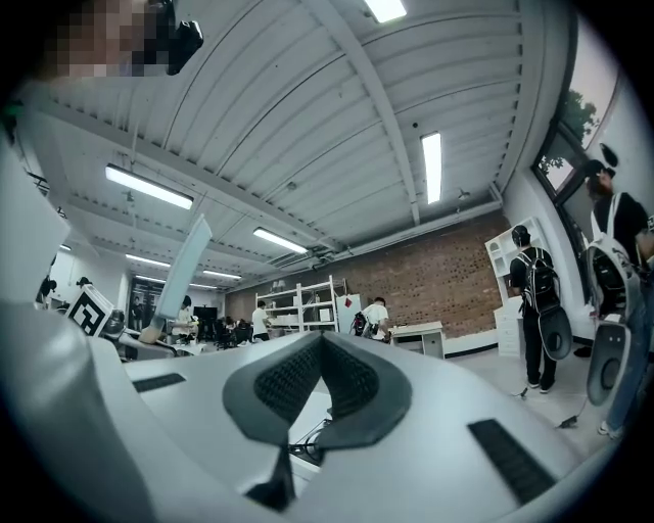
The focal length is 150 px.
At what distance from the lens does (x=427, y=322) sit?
260.3cm

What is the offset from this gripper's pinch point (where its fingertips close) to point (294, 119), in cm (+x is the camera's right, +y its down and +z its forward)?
(-27.8, -139.2, 107.9)

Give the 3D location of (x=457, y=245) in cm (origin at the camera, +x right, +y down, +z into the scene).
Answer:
(270.2, -24.0, 257.9)

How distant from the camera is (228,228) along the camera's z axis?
2.768 meters

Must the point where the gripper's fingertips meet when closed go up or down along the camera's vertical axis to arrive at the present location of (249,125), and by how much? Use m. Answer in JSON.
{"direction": "up", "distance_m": 1.359}

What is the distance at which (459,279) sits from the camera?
2443 millimetres

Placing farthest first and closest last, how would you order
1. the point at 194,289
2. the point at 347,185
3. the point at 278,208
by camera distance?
the point at 194,289
the point at 278,208
the point at 347,185

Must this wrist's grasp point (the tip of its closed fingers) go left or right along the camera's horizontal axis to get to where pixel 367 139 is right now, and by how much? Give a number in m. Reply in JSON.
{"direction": "right", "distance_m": 0.487}

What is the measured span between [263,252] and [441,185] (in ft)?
14.079

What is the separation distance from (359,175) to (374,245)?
1745 mm

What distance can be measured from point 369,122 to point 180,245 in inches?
164.56

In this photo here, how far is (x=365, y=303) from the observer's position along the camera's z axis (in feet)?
10.324

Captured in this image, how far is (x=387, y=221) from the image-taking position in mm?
3122

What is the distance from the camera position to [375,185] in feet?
7.059

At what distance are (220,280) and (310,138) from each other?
238.53 inches

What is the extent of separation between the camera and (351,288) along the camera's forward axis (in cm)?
371.8

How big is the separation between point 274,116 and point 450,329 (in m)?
4.138

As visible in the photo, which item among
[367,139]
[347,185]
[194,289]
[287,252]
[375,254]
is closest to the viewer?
[367,139]

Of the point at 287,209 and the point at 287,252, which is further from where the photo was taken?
the point at 287,252

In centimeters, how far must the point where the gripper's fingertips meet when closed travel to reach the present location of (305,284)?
455.4

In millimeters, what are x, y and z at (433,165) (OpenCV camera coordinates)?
(1223, -1025, 1370)

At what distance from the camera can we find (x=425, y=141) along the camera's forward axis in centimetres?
110.8

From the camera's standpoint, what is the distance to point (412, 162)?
174.4cm

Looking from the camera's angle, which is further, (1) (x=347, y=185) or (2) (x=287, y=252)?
(2) (x=287, y=252)

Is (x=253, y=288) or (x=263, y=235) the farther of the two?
(x=253, y=288)

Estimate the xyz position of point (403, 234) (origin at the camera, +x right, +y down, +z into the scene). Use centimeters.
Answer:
(161.3, -47.3, 295.5)

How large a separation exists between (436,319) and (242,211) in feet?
13.415
